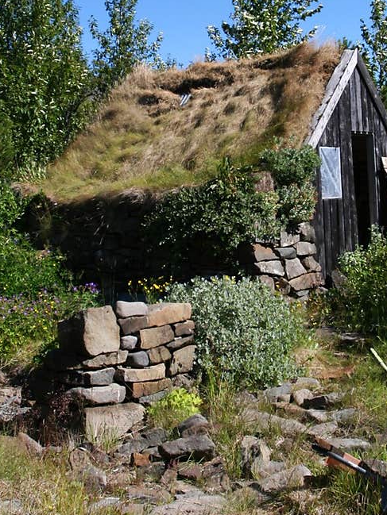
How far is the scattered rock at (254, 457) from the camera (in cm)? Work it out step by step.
Edge pixels: (253, 436), (253, 478)
True size ≈ 32.8 cm
Size in pixels = 478 − 436 = 42 px
Focal length ≈ 720 px
Distance = focal length × true size / size in pixels = 720 × 32.8 / 42 = 562.3 cm
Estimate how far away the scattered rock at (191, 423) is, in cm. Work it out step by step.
Edge pixels: (176, 426), (209, 423)
True size ≈ 27.5 cm
Size in pixels = √((209 − 176)² + (426 − 423)²) = 33 px
Distance = focal length × true size / size in pixels = 720 × 27.5 / 33 = 600.0 cm
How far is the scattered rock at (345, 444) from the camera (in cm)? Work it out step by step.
Edge pixels: (319, 439), (368, 442)
True size ≈ 39.1 cm
Size in pixels = √((368 − 319)² + (442 − 439)²) = 49 px
Distance = focal length × true size / size in pixels = 720 × 39.1 / 49 = 574.5 cm
